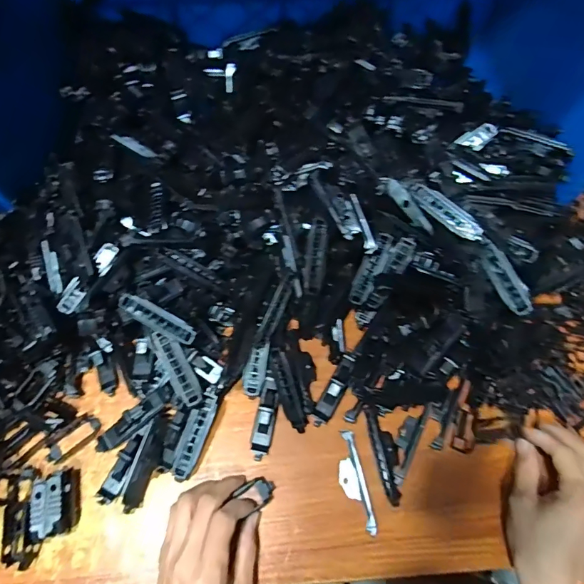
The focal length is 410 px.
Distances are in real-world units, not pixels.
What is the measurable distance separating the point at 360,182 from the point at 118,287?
0.255m

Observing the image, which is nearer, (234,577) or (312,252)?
(234,577)

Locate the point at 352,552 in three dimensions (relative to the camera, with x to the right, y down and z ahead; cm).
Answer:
(5.0, 21.5, 34.5)

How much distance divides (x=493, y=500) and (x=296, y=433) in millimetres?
176

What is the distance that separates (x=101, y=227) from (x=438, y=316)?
12.95 inches

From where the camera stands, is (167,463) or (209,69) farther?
(209,69)

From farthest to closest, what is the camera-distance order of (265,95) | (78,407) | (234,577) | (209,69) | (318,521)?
(209,69), (265,95), (78,407), (318,521), (234,577)

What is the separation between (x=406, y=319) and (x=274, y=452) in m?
0.177

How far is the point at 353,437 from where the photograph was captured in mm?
376

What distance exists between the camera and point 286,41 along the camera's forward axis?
0.513 m

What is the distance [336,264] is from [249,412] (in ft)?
0.552

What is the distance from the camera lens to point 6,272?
376 millimetres

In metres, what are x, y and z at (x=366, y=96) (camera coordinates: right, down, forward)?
(0.083, -0.221, 0.457)

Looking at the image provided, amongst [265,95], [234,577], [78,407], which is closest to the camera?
[234,577]

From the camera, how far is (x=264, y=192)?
0.404 meters

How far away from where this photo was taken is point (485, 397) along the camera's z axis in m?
0.381

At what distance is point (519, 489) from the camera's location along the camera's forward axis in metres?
0.340

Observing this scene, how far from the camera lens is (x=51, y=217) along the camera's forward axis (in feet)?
1.273

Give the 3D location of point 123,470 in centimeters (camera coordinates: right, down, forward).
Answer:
(-14.7, 15.5, 35.5)

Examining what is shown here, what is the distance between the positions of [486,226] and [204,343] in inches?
11.32

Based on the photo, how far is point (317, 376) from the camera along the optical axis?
0.410m

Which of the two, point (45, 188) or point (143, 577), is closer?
point (143, 577)

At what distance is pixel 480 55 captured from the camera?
56.7cm
